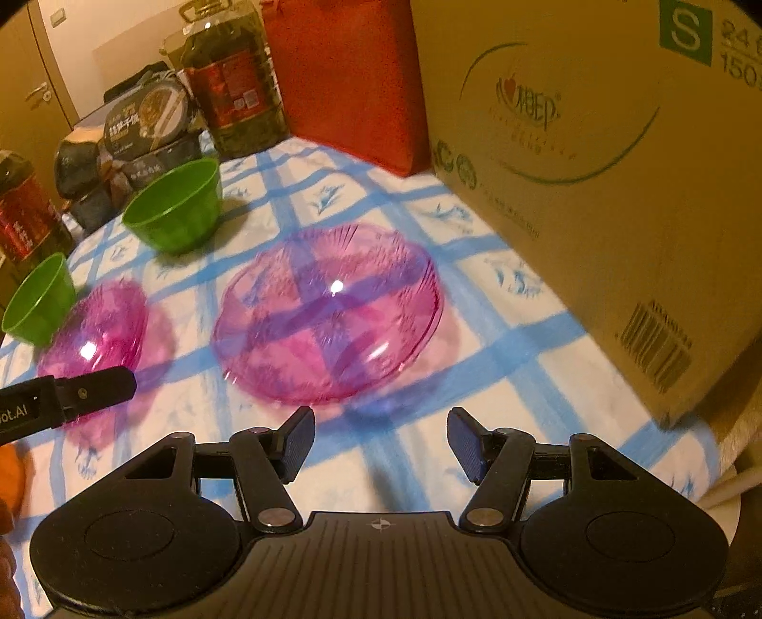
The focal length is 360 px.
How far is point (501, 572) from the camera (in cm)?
4.2
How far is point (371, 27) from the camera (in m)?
0.29
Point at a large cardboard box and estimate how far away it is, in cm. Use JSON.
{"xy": [599, 130], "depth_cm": 15.4}
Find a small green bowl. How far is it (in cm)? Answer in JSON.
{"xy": [173, 215], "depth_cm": 33.9}
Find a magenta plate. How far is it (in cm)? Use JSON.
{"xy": [332, 310], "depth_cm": 30.6}
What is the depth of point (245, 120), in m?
0.53
